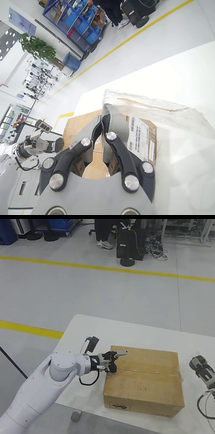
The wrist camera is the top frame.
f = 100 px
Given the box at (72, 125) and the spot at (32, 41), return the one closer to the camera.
the box at (72, 125)
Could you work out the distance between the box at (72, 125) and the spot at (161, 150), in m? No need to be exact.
roughly 0.3 meters
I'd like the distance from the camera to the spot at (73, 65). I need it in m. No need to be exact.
roughly 3.5 meters
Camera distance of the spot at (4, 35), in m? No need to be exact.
roughly 3.4 meters
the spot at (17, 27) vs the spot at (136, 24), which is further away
the spot at (17, 27)
